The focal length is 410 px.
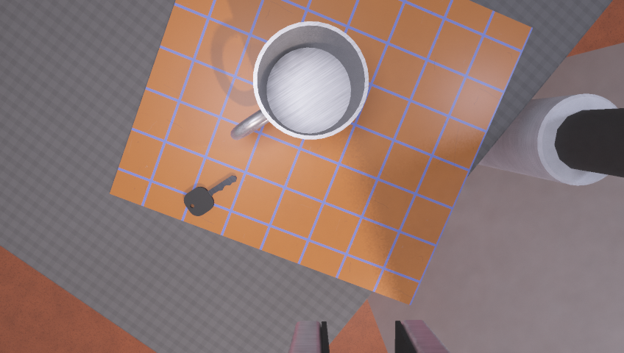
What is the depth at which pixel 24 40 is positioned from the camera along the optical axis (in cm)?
39.3

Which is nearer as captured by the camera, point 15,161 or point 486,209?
point 15,161

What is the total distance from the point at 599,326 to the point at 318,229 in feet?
1.435

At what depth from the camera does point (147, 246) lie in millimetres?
422

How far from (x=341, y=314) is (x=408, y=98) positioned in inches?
9.28

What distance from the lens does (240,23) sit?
0.396m

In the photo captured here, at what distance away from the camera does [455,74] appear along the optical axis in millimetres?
407

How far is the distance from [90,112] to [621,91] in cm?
99.1

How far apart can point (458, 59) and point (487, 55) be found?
0.030m

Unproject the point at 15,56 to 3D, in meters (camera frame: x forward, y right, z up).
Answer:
(0.395, -0.286, 0.116)

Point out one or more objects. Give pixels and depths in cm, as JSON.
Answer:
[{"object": "mug", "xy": [307, 82], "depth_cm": 40.0}, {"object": "key", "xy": [204, 197], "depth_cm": 41.2}]

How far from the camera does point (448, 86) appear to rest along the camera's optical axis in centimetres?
40.9

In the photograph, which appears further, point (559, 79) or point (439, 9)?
point (559, 79)

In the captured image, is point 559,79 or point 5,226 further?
point 559,79

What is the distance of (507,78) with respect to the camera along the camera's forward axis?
40.9 cm

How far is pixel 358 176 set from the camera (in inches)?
16.43

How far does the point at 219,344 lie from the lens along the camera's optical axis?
437mm

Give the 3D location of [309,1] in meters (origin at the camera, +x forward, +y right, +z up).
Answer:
(0.395, -0.002, 0.169)
